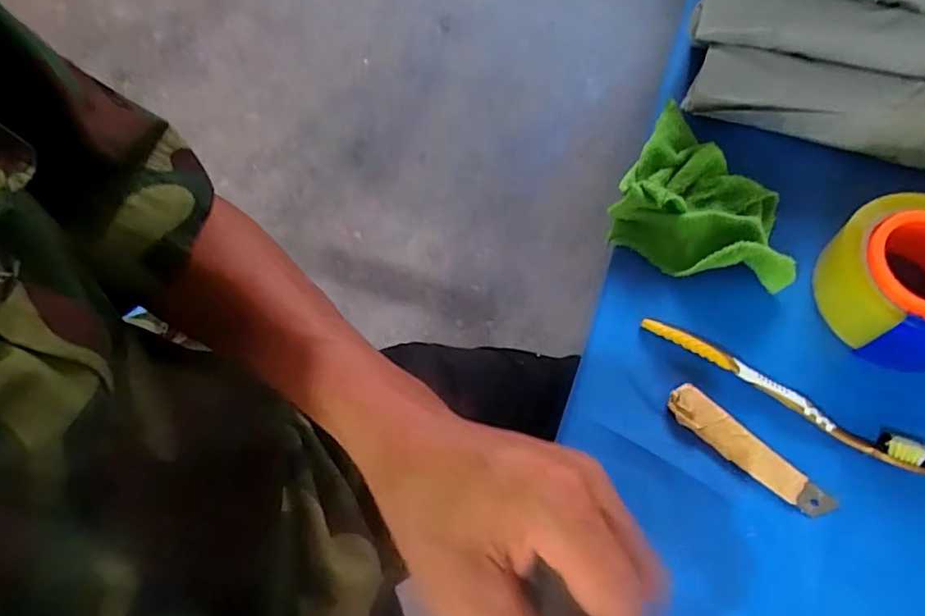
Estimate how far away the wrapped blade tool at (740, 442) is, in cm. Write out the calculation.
Edges: (670, 393), (826, 514)
Real size parallel to the image plane ≈ 12.0 cm
Apparent size = √((826 - 670)² + (514 - 393)²) = 197 px
Focal length ≈ 560 px
Distance = focal length × real size / apparent size = 560 × 12.0 / 197 = 34.1 cm
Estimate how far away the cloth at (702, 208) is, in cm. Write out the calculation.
Edges: (625, 174), (796, 273)
Real size parallel to the image plane ≈ 14.1 cm
Apparent size = √((796 - 625)² + (273 - 174)²) = 198 px
Distance = focal length × real size / apparent size = 560 × 14.1 / 198 = 39.9 cm
